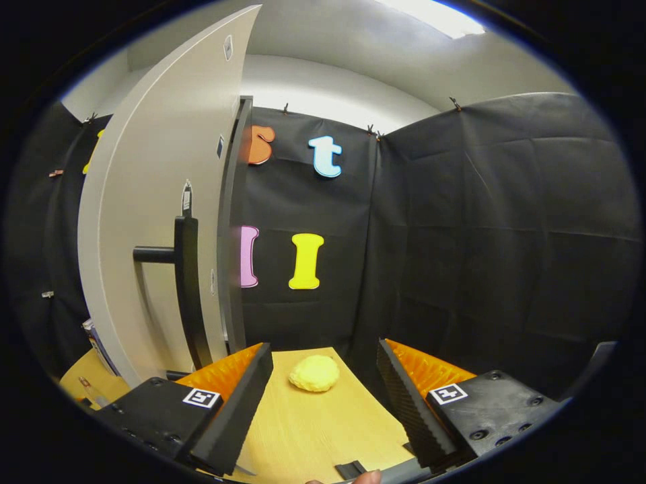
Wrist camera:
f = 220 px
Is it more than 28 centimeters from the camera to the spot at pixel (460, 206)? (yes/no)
Yes.

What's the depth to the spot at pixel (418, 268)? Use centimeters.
80.4 centimeters.

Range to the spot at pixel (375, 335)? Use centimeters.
97.9 centimeters.

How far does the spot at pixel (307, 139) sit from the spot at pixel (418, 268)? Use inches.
33.9 inches.

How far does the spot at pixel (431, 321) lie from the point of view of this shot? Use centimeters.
70.0 centimeters.

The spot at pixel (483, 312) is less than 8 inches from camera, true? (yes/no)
No.

